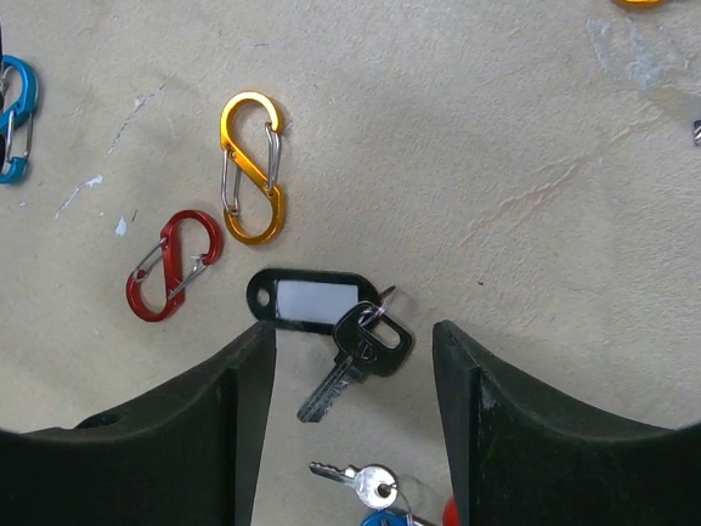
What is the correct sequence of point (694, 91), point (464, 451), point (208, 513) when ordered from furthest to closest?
1. point (694, 91)
2. point (464, 451)
3. point (208, 513)

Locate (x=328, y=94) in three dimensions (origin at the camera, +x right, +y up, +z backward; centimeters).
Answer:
(-0.7, 5.5, -15.7)

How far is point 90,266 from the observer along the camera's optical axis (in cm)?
19.6

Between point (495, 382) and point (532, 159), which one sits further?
point (532, 159)

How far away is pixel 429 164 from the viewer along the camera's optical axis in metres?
0.149

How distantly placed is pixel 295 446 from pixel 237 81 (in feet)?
0.432

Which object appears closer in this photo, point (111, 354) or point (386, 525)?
point (386, 525)

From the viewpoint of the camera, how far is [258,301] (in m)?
0.172

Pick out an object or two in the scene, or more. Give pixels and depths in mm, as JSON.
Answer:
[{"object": "black-tagged key", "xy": [367, 337], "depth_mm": 158}]

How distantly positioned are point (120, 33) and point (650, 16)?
176mm

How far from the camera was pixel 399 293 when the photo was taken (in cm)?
15.5

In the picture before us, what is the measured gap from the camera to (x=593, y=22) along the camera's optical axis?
131mm

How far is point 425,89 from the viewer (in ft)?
0.483

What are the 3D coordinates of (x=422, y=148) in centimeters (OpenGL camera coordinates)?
(2.2, 3.5, -14.9)

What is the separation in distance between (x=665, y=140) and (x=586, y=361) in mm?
65

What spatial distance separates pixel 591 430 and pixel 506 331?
8.3 cm

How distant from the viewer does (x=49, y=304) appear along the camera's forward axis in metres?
0.206

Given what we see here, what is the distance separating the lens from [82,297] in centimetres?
19.9
